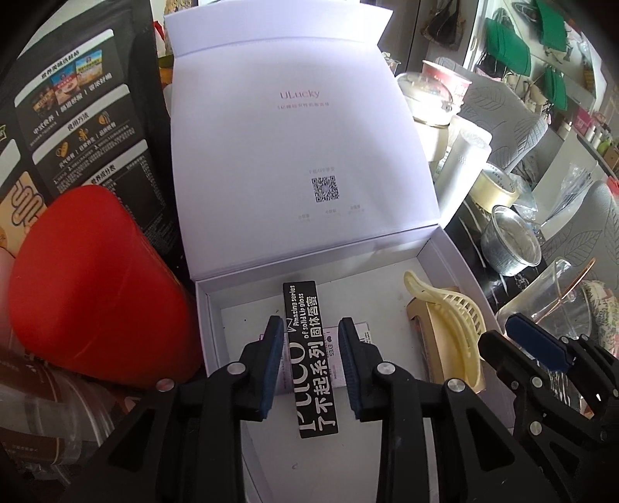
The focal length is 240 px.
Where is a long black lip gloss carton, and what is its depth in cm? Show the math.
Position in the image: (309, 360)
Opposite edges: (290, 361), (327, 356)
Size in the image = sqrt((327 - 290)**2 + (361 - 356)**2) = 37 px
Real size ~ 2.5 cm
Distance from the camera = focal length * real size / size in the image = 240 * 2.5 / 37 = 16.2 cm
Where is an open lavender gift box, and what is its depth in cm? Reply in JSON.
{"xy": [217, 348], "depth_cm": 15.8}
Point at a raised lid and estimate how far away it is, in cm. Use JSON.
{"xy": [302, 163], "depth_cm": 16.9}
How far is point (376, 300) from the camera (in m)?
0.22
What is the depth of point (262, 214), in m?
0.17
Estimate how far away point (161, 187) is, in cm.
16.5
